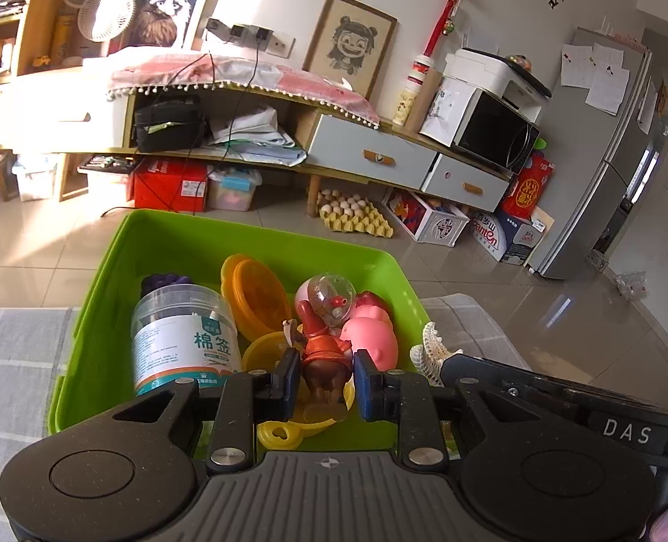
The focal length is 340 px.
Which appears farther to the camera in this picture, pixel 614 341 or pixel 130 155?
pixel 614 341

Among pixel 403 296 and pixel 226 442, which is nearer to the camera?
pixel 226 442

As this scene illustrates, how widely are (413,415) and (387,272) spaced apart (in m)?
0.255

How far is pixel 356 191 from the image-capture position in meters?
1.449

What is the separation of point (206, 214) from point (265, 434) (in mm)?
927

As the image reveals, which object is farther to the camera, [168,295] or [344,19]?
[344,19]

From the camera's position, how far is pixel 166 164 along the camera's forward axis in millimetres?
897

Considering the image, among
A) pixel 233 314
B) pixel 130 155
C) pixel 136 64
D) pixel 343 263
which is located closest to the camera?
pixel 233 314

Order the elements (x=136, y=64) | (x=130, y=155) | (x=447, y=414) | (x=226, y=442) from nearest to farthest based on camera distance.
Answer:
1. (x=226, y=442)
2. (x=447, y=414)
3. (x=136, y=64)
4. (x=130, y=155)

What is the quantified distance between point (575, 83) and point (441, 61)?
91.4 centimetres

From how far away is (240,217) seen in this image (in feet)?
3.412

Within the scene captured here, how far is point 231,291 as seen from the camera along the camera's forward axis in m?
0.232

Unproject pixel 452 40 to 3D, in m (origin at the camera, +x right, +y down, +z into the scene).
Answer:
(0.506, -0.985, 1.116)

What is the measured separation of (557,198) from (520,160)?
17.39 inches

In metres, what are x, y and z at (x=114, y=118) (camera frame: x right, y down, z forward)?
(-0.587, -0.416, 0.693)

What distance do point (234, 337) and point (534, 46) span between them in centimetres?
195.3

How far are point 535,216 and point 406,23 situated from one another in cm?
119.6

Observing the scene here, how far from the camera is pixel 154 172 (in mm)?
855

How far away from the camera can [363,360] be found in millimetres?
132

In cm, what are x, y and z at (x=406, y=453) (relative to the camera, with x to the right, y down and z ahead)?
(1.5, 3.7, 5.9)

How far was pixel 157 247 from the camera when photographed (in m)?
0.262

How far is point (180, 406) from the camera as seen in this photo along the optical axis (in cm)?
7.8

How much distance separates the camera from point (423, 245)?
1375 millimetres
